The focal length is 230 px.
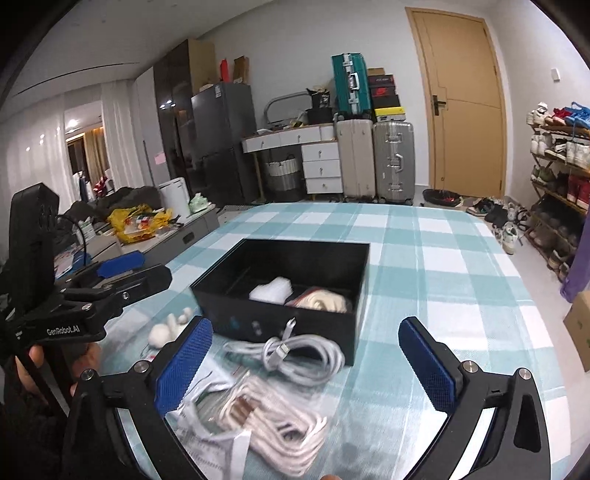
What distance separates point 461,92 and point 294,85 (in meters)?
1.763

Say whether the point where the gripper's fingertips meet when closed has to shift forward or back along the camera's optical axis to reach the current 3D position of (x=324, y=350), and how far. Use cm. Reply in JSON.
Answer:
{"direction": "forward", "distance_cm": 3.2}

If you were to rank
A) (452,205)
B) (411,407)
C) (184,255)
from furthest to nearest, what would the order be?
(452,205), (184,255), (411,407)

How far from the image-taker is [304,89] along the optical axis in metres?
1.913

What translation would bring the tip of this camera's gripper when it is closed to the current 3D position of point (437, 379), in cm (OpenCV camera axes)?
(4.8, 0.9, -6.5)

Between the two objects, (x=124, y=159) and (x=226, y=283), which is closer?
(x=226, y=283)

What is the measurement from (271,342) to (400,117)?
6.555ft

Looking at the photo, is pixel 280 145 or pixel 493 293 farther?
pixel 280 145

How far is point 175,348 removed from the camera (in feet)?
0.241

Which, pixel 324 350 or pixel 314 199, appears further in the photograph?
pixel 314 199

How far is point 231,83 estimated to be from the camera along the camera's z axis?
1.799 meters

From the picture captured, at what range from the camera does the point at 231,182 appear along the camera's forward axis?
7.502 feet

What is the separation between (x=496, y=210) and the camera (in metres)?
1.313

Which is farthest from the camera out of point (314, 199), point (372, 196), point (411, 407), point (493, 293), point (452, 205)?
point (314, 199)

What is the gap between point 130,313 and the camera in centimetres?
29.6

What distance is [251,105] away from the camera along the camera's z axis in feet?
7.047

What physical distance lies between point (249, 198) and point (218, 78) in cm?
162.3

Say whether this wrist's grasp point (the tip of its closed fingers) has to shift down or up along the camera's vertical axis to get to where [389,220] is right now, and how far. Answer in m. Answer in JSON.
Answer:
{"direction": "up", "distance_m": 0.115}

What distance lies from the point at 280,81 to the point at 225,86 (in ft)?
1.967

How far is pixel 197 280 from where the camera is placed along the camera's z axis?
233 mm

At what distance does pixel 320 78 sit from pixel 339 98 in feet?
1.789

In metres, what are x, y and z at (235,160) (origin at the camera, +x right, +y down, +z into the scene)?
(-0.733, -0.989, 2.129)

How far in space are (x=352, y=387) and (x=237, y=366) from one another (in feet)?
0.392

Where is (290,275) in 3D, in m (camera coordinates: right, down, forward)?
(-0.021, 0.028, 0.312)

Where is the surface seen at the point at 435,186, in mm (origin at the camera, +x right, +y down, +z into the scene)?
(1387, -738, 2046)

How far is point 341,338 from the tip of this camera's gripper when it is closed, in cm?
6.2

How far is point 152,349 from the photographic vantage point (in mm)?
230
